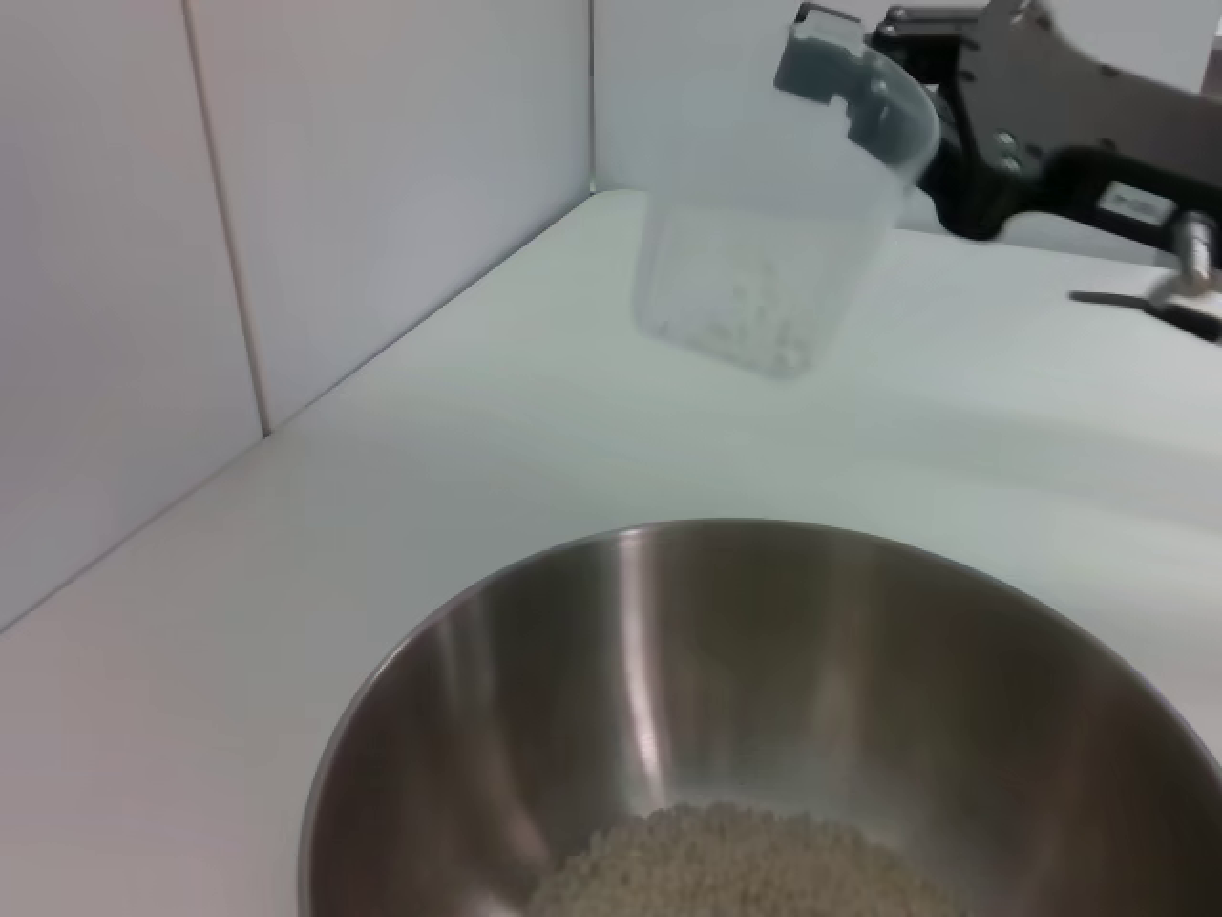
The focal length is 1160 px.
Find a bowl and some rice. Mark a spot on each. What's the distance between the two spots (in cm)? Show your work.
Bowl: at (842, 677), depth ~ 37.9 cm
Rice: at (718, 860), depth ~ 36.6 cm
Gap across the image ~ 6.9 cm
Depth gap = 37.9 - 36.6 = 1.3 cm
Straight-line distance = sqrt(gap across the image**2 + depth gap**2) = sqrt(6.9**2 + 1.3**2) = 7.0 cm
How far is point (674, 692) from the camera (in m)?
0.385
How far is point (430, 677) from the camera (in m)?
0.332
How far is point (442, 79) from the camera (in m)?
0.652
